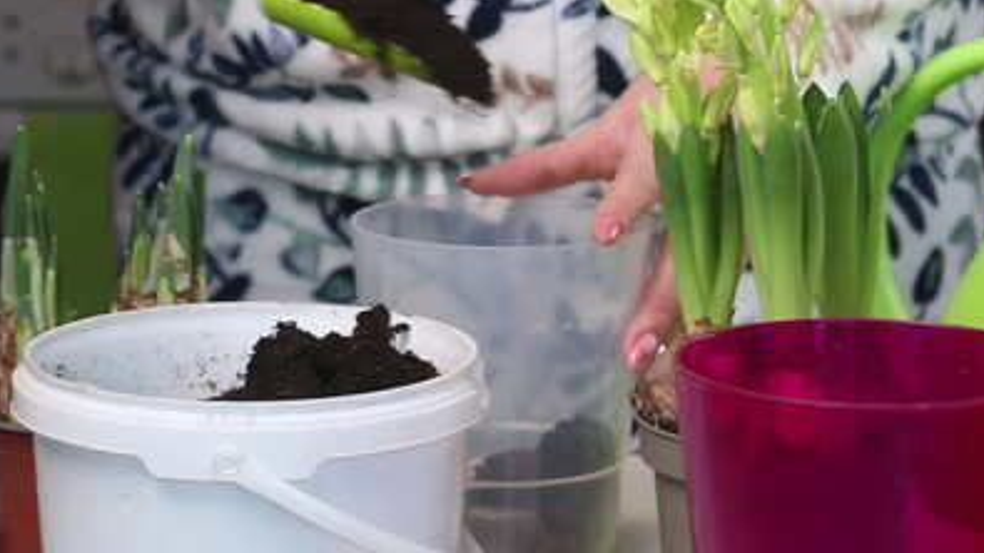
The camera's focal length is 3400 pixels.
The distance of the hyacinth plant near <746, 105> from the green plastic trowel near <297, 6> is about 0.3 meters.
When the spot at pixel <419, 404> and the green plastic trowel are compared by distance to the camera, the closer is the spot at pixel <419, 404>.
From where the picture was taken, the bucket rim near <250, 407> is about 1.2 meters away.
